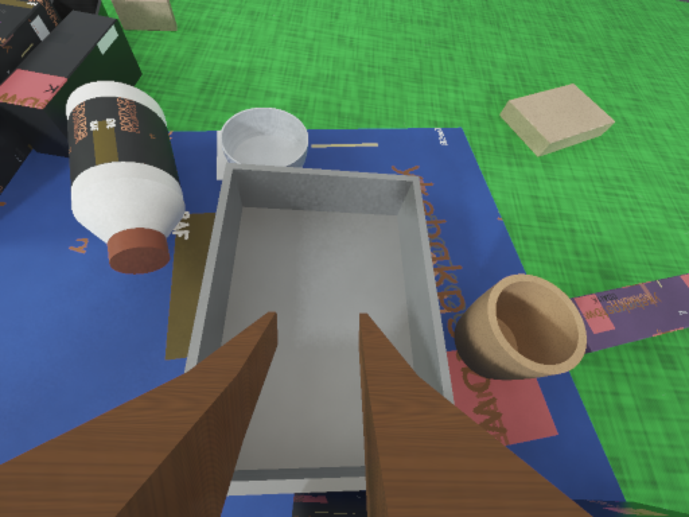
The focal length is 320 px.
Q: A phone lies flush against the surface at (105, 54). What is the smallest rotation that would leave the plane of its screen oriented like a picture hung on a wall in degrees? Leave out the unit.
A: 0
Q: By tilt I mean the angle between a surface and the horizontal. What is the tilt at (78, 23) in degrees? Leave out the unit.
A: 0
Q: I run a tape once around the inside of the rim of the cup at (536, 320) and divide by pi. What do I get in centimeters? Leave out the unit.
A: 4.6
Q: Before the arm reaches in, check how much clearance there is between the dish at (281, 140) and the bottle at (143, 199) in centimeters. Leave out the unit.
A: 3.3
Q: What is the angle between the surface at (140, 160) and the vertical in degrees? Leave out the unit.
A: 57
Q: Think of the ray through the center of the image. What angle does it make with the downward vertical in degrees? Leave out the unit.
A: 28
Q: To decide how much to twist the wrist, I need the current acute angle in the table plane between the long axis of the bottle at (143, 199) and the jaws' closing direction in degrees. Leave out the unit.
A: 67
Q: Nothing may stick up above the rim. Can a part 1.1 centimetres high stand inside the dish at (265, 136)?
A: yep
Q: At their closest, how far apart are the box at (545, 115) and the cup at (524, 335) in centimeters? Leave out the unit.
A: 17.9
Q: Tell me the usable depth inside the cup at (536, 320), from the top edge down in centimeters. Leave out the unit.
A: 5.0
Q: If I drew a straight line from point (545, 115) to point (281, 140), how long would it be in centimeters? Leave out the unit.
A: 25.9
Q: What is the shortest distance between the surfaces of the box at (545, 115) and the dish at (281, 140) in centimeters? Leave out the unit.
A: 21.4
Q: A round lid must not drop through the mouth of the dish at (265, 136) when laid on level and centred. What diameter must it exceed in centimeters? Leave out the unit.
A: 6.3
